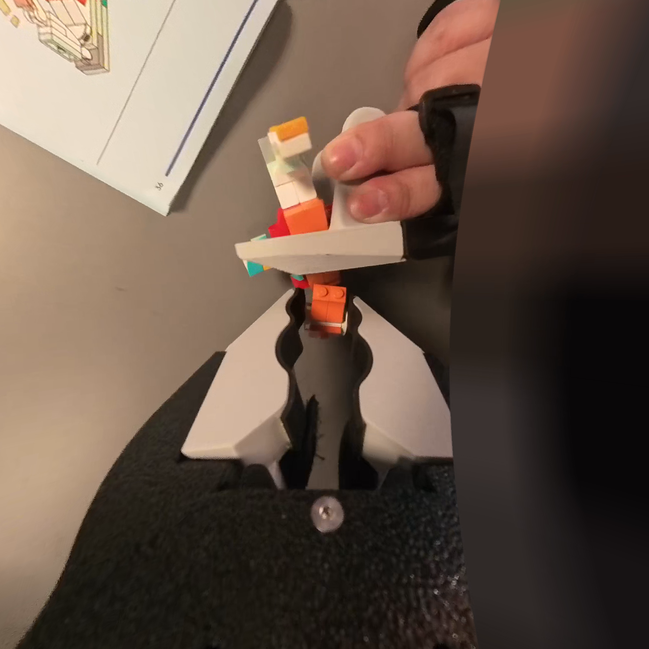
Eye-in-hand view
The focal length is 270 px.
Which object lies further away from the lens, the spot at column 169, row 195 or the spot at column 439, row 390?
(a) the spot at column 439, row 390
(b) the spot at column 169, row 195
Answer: b
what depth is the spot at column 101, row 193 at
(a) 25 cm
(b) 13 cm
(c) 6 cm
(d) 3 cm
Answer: b
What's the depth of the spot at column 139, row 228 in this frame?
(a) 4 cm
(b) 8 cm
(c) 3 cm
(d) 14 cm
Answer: d
